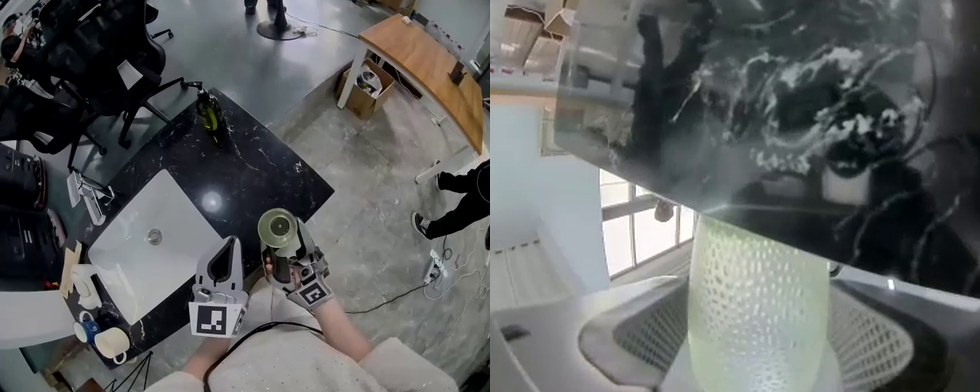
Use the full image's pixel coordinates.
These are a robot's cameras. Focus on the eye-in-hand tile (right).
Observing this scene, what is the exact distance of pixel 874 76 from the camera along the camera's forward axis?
4.2 centimetres

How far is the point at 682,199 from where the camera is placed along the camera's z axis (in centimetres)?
8.5

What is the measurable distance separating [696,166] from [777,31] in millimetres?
56

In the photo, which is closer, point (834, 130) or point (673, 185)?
point (834, 130)

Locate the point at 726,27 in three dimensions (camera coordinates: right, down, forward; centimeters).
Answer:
(-0.4, -6.2, 6.0)

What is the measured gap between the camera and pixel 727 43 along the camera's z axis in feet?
0.203

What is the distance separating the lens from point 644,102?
0.278 feet

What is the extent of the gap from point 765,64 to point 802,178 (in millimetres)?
39

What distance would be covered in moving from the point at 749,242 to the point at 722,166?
0.104 feet

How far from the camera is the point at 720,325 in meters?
0.086

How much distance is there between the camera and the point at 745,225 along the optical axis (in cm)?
7.2

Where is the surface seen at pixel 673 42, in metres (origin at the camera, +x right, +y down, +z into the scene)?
(-0.027, -0.065, 0.072)

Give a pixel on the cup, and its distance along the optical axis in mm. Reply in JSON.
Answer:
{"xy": [755, 309], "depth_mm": 80}

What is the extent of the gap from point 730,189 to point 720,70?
0.044 m

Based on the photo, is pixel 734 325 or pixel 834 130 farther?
pixel 734 325

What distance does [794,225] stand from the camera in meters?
0.064

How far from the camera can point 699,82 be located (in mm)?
71

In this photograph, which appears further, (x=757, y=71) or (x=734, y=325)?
(x=734, y=325)
